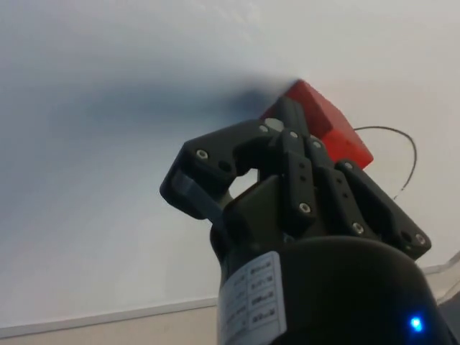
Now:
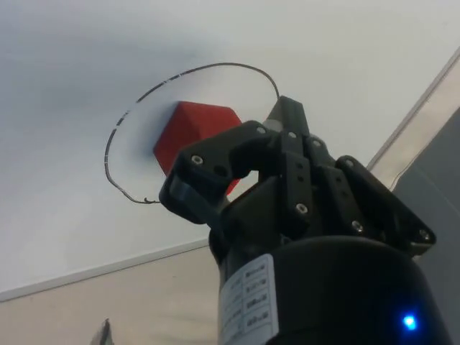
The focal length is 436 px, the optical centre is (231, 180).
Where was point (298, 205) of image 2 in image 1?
moved
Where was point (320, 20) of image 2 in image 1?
out of view
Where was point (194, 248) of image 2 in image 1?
hidden
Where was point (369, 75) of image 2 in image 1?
out of view
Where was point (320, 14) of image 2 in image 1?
out of view
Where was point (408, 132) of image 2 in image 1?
out of view
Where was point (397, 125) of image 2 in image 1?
out of view
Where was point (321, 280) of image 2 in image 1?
on the gripper
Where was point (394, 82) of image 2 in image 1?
out of view
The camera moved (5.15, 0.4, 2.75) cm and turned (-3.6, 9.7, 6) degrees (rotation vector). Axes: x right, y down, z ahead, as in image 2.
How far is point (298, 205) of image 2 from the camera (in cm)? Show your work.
In image 1: it moved, so can't triangulate
Estimated depth ~ 14.0 cm
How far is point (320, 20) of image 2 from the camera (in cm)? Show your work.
In image 1: out of view, so can't triangulate
Estimated depth ~ 29.1 cm
